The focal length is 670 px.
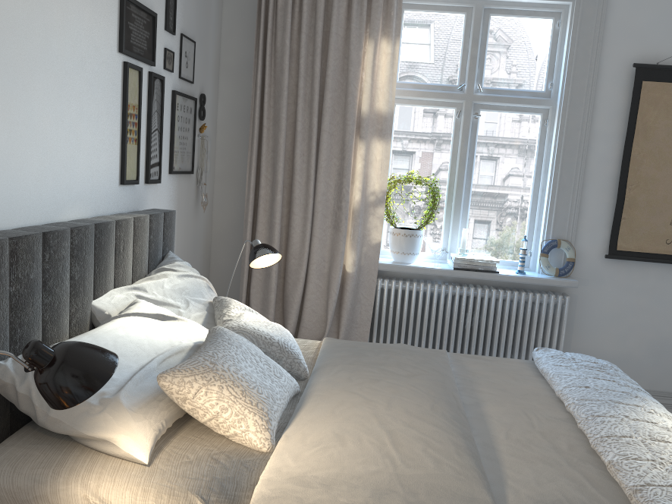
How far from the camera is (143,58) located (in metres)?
2.95

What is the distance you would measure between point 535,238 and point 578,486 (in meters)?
2.67

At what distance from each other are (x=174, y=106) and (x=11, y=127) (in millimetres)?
1411

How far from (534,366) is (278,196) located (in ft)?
5.93

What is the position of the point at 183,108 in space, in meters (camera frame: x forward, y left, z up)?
(3.56, 0.80, 0.75)

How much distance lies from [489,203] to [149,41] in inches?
89.2

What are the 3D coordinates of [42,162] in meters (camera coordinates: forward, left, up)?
(2.23, 0.97, 0.30)

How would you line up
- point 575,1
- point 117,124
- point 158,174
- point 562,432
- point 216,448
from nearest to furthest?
point 216,448, point 562,432, point 117,124, point 158,174, point 575,1

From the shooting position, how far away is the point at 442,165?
4.25m

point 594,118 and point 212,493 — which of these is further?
point 594,118

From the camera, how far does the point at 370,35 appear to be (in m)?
3.84

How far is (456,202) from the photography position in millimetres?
4219

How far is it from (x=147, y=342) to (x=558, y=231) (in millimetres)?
2804

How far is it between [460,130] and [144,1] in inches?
80.1

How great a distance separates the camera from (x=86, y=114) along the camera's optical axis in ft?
8.23

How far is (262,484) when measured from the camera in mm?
1571

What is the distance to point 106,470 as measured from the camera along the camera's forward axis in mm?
1618

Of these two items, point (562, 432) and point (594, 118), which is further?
point (594, 118)

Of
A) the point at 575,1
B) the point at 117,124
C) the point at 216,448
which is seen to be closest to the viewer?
the point at 216,448

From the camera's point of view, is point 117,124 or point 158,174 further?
point 158,174

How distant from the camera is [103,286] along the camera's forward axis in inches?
93.6

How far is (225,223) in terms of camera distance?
14.1ft

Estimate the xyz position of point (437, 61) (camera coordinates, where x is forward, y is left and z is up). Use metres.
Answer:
(4.18, -0.62, 1.17)
